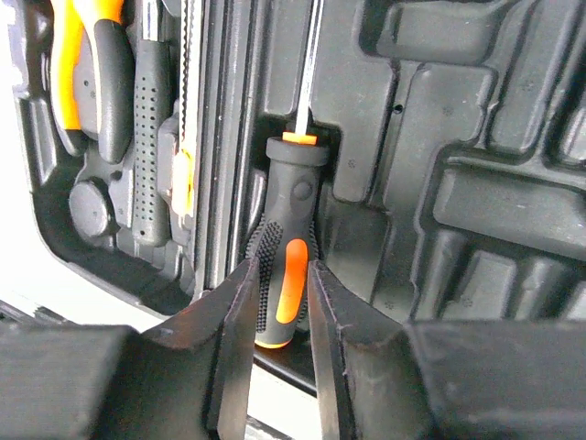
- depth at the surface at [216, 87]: 147 millimetres
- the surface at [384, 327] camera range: 77 millimetres
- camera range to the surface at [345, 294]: 102 millimetres
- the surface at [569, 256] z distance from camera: 110 millimetres
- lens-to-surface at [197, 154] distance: 158 millimetres
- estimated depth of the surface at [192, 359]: 48 millimetres
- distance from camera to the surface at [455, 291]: 126 millimetres
